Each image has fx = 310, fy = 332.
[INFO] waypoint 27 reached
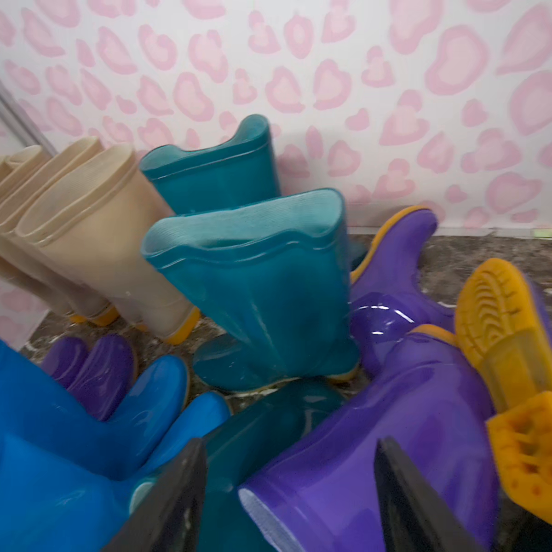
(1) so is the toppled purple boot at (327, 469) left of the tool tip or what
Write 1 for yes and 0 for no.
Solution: 0
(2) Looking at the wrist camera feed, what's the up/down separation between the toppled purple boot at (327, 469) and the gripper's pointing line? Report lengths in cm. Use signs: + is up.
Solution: -13.2
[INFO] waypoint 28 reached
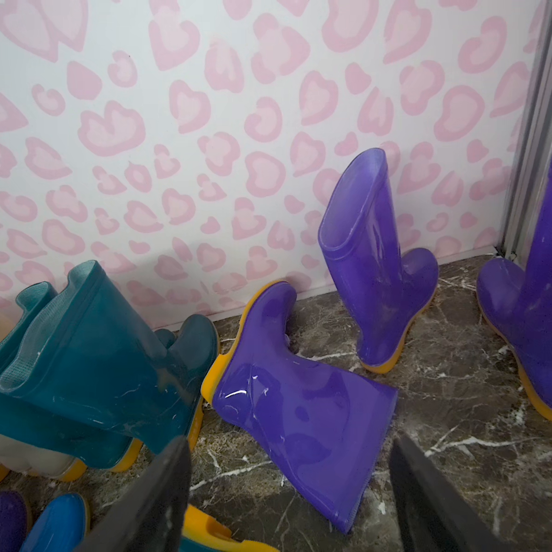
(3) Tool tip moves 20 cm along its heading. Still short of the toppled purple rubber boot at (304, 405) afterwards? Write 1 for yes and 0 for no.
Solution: 1
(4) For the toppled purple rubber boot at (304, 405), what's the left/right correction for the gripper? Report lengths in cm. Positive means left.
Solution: -2.2
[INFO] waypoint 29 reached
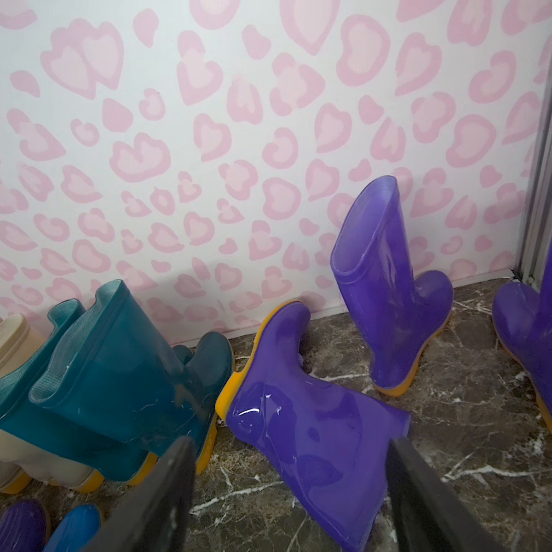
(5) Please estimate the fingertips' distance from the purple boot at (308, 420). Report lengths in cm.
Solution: 37.9
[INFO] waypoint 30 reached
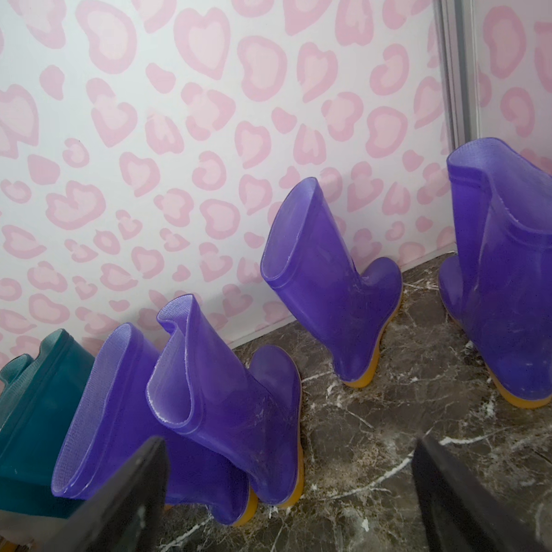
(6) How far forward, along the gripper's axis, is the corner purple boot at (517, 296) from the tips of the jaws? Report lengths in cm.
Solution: 16.9
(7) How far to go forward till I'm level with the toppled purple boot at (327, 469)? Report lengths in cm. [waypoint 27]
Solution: 8.3
